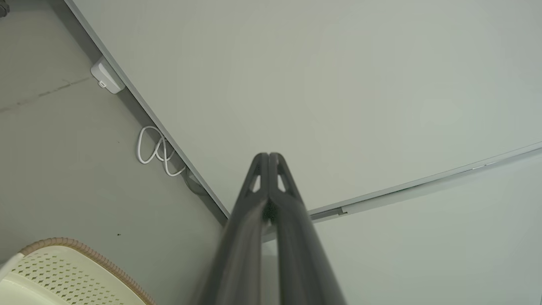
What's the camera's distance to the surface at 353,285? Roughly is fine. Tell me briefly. Looks like 1.19 m.
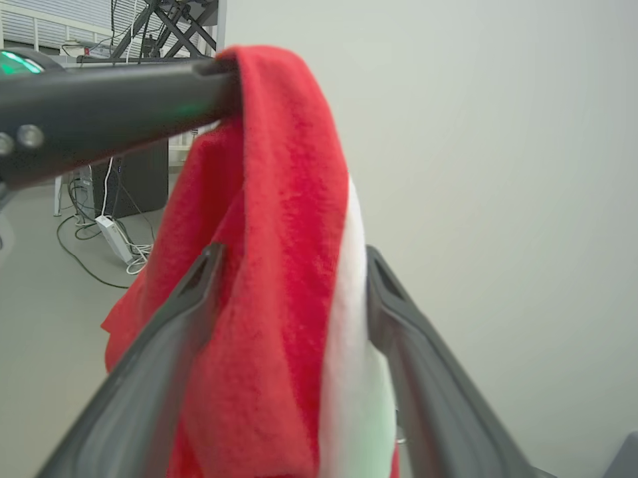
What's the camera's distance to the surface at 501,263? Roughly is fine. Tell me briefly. Looks like 0.60 m.
